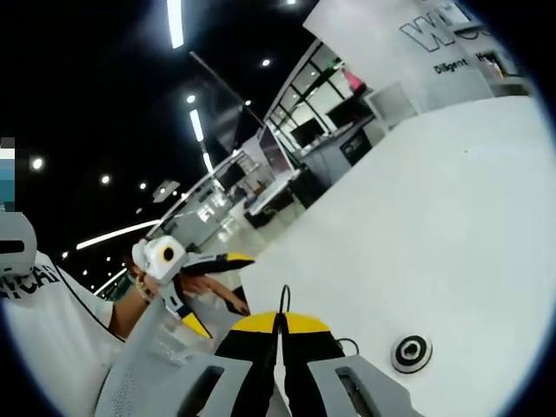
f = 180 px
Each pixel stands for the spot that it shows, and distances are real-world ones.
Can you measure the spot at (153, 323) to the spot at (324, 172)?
93.9 inches

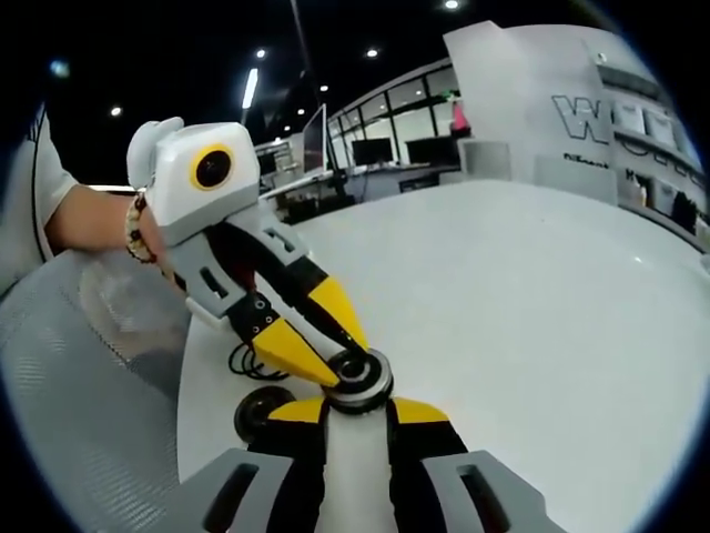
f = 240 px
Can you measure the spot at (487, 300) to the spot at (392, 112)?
169.1 inches

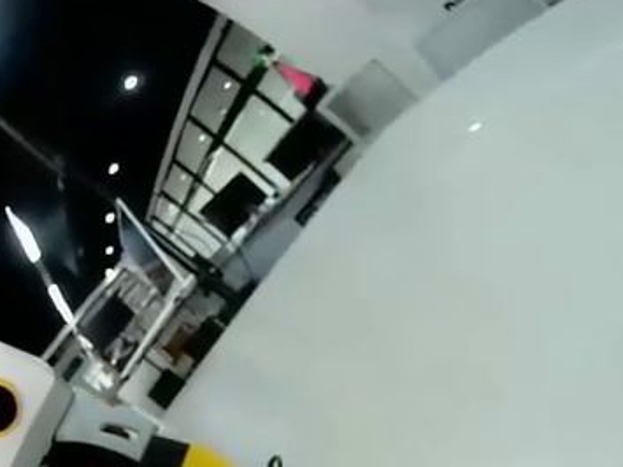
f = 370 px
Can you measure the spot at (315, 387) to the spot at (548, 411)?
6.7 inches

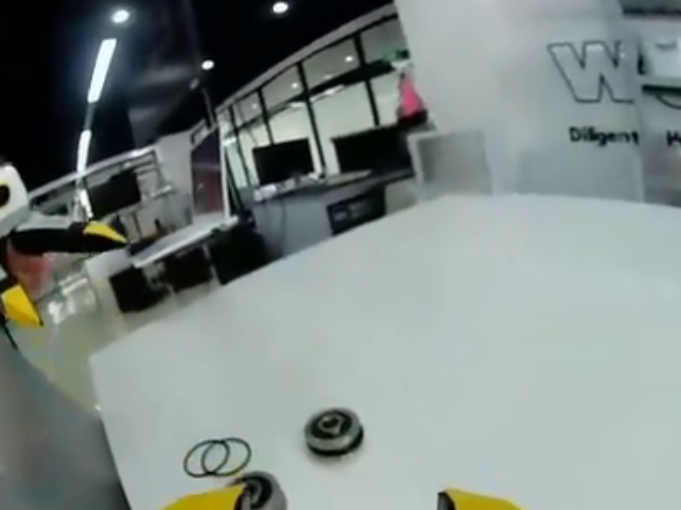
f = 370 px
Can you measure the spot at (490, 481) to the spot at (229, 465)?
7.7 inches

